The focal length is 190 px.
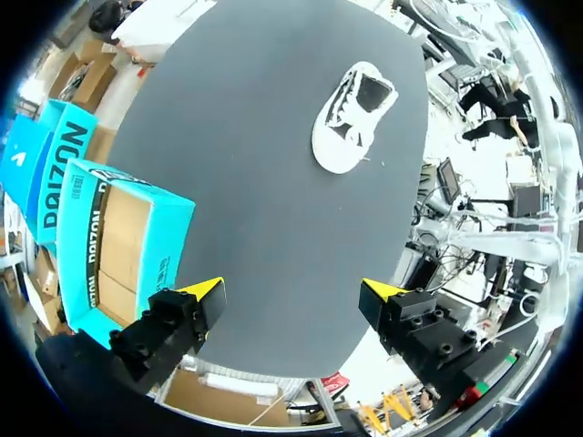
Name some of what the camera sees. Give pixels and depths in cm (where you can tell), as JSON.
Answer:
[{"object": "shoe", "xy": [352, 117], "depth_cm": 26.7}, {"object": "shoebox", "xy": [114, 250]}]

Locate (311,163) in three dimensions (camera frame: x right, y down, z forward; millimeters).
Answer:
(32, -91, 336)

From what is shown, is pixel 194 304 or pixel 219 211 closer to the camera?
pixel 194 304

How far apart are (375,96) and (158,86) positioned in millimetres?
438

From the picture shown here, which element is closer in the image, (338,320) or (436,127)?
(338,320)

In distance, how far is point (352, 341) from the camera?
0.379m

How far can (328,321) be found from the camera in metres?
0.363

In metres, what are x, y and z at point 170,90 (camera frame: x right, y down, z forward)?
(-0.256, -0.258, 0.279)

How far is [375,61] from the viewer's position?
1.161ft

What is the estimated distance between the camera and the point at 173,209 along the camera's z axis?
22.0 cm

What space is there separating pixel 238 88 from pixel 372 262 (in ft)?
1.454

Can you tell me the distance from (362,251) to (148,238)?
36.0cm

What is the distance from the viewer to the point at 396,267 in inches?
15.16

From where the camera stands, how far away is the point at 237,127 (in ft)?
1.017

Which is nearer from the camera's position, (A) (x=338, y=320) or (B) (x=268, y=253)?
(B) (x=268, y=253)

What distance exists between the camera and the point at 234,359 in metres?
0.331

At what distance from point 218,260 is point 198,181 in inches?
5.66

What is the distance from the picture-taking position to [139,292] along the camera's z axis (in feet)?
0.530
